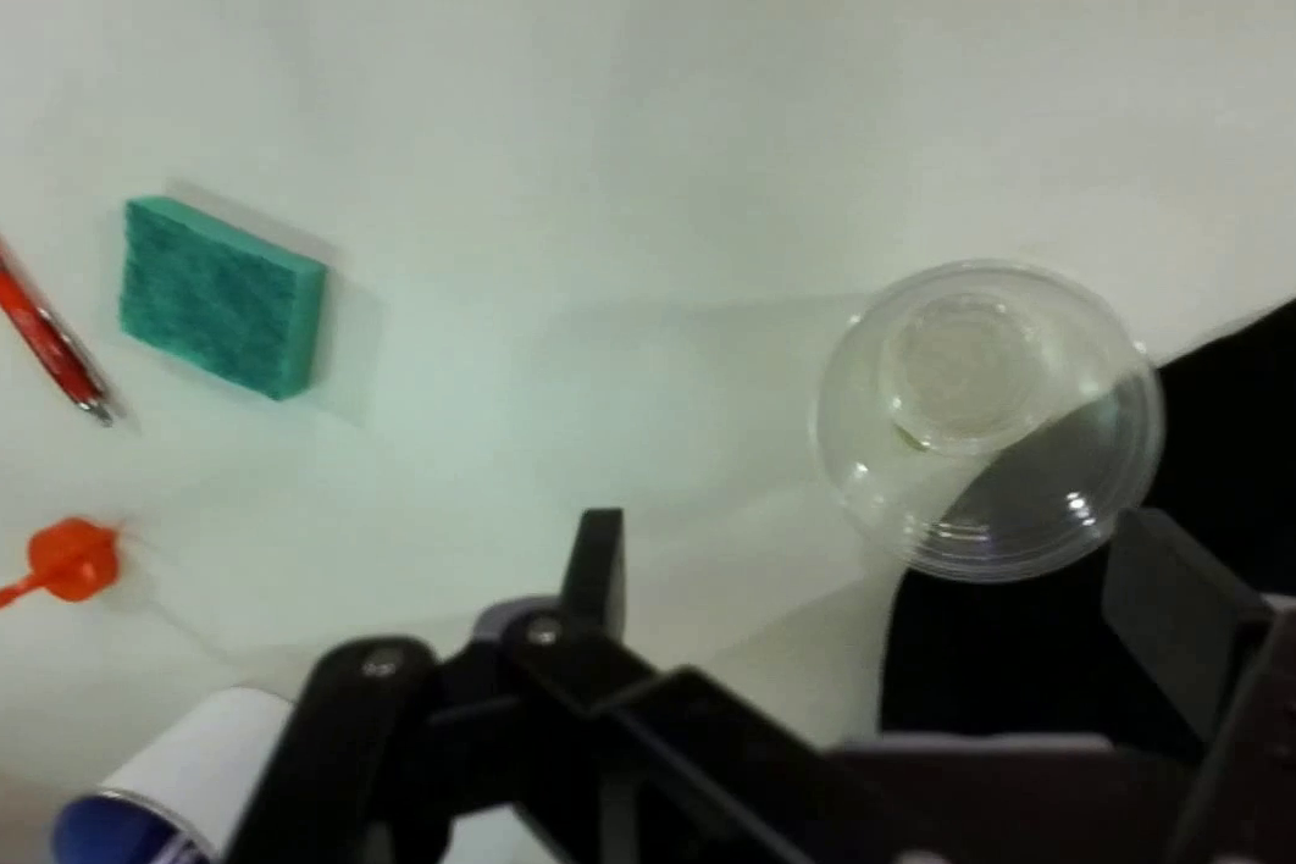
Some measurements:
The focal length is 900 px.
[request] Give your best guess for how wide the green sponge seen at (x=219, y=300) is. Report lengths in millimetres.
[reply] 84 mm
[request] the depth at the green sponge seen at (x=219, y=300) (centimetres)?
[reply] 37.6 cm
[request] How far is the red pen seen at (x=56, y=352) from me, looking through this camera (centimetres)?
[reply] 41.7 cm
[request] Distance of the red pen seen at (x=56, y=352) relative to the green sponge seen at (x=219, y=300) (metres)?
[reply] 0.107 m
